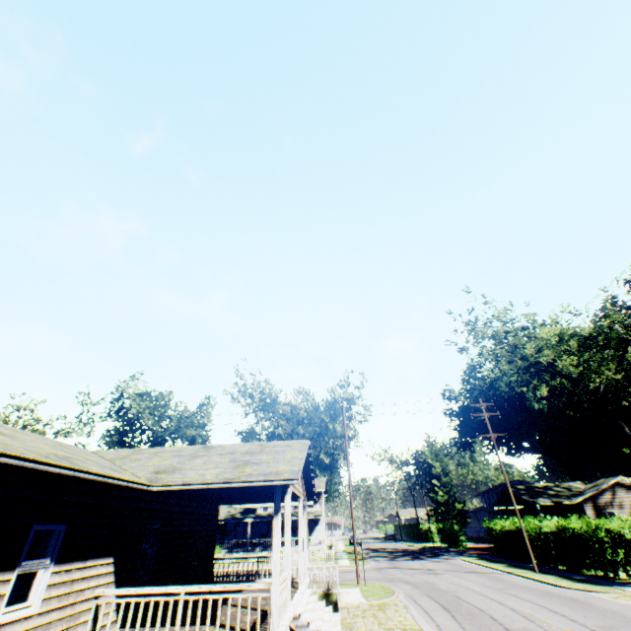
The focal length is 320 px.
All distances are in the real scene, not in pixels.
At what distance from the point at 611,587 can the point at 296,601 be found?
17067mm

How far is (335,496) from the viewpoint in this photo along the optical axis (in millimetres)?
65375

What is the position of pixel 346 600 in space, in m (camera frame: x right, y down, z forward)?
(1.56, 14.34, 15.85)

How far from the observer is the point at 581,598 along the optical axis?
14.6 m

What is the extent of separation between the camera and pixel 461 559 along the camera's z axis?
30531 mm

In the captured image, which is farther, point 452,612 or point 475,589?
point 475,589

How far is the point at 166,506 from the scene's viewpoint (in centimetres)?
1241

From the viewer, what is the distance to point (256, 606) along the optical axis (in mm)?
11109

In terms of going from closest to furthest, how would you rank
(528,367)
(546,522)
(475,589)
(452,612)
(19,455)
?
(19,455) < (452,612) < (475,589) < (546,522) < (528,367)

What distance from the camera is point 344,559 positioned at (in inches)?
1352

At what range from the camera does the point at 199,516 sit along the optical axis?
15.4m

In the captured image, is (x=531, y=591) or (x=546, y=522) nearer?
(x=531, y=591)

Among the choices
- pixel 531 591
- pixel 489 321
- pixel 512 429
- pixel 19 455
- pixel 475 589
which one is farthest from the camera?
pixel 512 429

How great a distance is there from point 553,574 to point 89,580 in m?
26.3

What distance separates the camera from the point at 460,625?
1167 cm

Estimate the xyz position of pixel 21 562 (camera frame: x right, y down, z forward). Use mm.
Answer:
(-6136, 5149, 6578)

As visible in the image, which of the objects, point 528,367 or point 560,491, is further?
point 560,491

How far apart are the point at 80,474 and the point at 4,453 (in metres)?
2.02

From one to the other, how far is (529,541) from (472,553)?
40.9ft

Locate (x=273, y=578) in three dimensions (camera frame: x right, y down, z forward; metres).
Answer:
(-1.12, 7.05, 8.46)

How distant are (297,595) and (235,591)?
371 cm

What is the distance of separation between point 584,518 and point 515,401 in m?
52.1

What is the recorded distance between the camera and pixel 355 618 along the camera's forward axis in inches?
512
